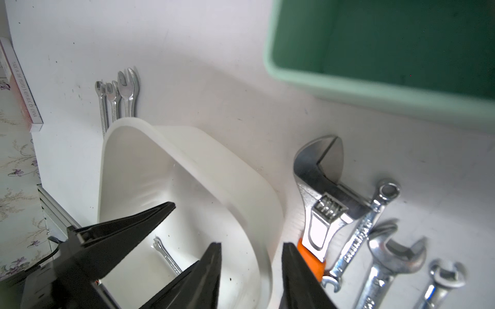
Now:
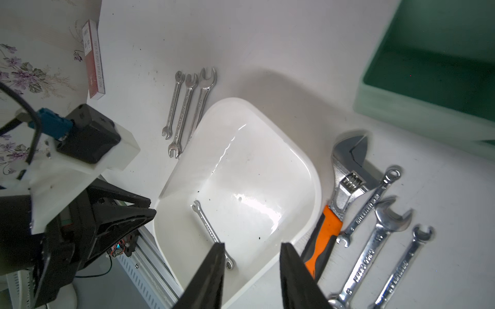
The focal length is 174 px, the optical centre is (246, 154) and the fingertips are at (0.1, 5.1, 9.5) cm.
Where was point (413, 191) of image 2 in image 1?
[424, 210]
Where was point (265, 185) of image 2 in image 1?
[221, 217]
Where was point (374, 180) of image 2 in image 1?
[361, 203]
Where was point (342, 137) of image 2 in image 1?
[304, 141]
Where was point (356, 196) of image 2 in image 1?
[337, 227]
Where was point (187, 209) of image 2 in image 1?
[148, 249]
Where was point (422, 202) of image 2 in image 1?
[440, 226]
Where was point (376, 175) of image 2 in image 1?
[363, 191]
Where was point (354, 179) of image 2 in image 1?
[331, 204]
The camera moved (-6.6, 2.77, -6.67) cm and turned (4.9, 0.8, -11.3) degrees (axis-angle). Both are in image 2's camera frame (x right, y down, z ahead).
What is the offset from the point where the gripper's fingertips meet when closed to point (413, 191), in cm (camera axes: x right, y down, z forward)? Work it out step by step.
In image 1: (424, 210)
Lens distortion: small
With the camera's turn undone = (424, 210) rotated by (-4.9, -0.8, 11.3) degrees = (410, 261)
Disparity in y = 261 - 191 = 70 px
Pixels from centre = 261 - 154 = 107 px
Depth = (focal length * move down - pixels from centre * move ahead) / disparity = (174 * 2.77 - 107 * (-6.67)) / 70 = (481.98 - (-713.69)) / 70 = 1195.67 / 70 = 17.1 cm
Right of the camera: about 16.5 cm
Down from the camera: about 3.4 cm
Offset = (right, down, depth) - fingertips = (16.5, 3.4, 17.1) - (0.1, 5.1, 9.5) = (16.4, -1.7, 7.6) cm
Would the fingertips close on that exact spot? no
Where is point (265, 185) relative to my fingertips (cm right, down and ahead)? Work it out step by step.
In image 1: (221, 217)
Lens distortion: small
With the camera's turn undone = (221, 217) rotated by (-4.9, -0.8, 11.3) degrees = (204, 228)
Disparity in x = 204 - 265 = -61 px
Pixels from centre = 204 - 246 = -42 px
Depth = (focal length * move right - pixels from centre * move ahead) / disparity = (174 * (-6.6) - (-42) * (-6.67)) / (-61) = (-1148.4 - 280.14) / (-61) = -1428.54 / (-61) = 23.4 cm
Right of the camera: about 2.5 cm
Down from the camera: about 4.0 cm
Offset = (right, down, depth) - fingertips = (2.5, 4.0, 23.4) - (0.1, 5.1, 9.5) = (2.4, -1.1, 13.9) cm
Would the fingertips close on that exact spot? no
